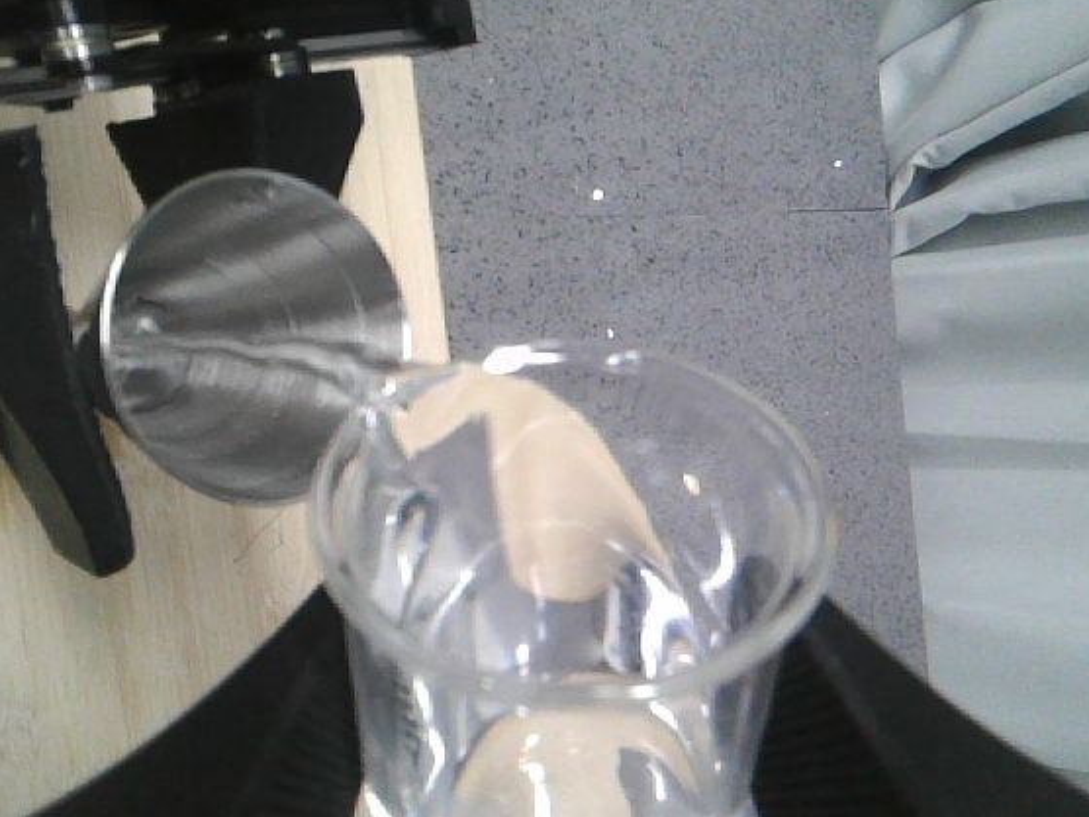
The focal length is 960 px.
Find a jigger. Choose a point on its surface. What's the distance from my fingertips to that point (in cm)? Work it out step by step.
Where the fingertips would meet: pixel (574, 633), depth ≈ 11.7 cm
Jigger: pixel (251, 306), depth ≈ 14.7 cm
Forward = object depth − fingertip depth = 14.7 − 11.7 = 3.0 cm
Right of the fingertips ≈ -4.9 cm
Down from the fingertips ≈ -4.2 cm
Distance = √(forward² + right² + down²) = √(3.0² + (-4.9)² + (-4.2)²) = 7.1 cm
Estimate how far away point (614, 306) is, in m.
0.403
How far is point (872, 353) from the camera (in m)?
0.538
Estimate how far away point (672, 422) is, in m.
0.189
